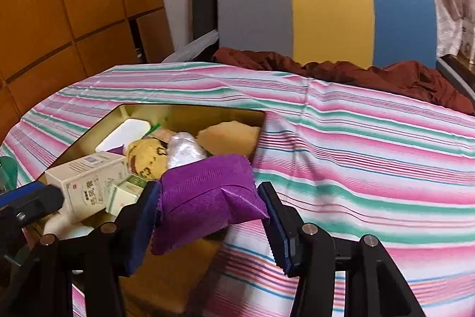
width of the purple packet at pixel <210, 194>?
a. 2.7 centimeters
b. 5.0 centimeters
b
